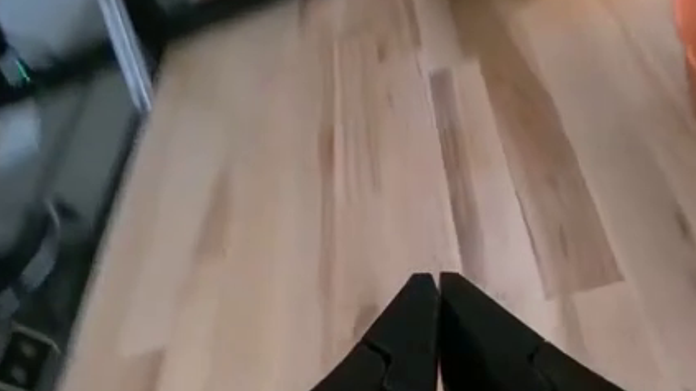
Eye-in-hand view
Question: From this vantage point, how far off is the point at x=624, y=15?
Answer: approximately 402 mm

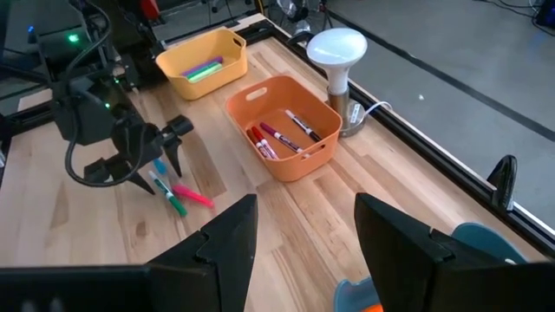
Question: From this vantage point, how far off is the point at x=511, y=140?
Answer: approximately 1505 mm

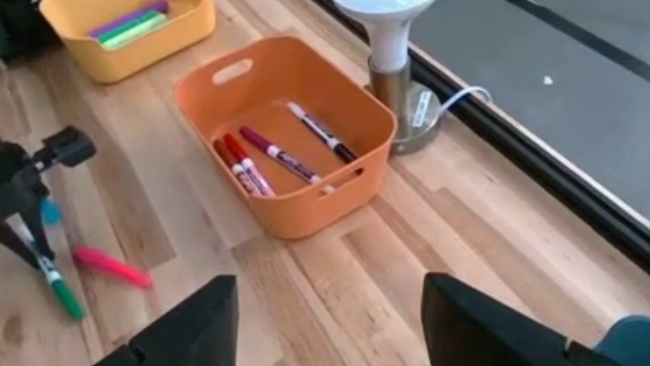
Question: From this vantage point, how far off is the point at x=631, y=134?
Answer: approximately 1695 mm

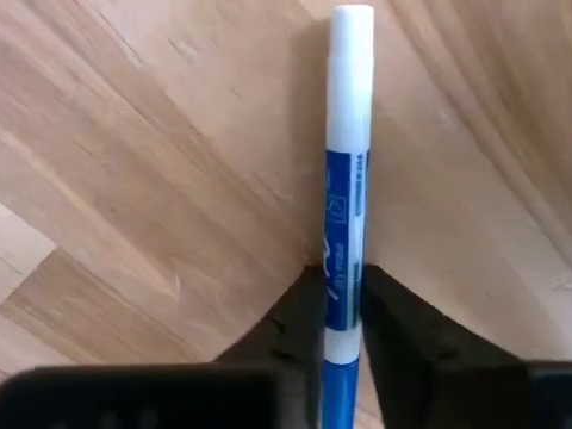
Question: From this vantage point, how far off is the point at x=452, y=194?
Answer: approximately 99 mm

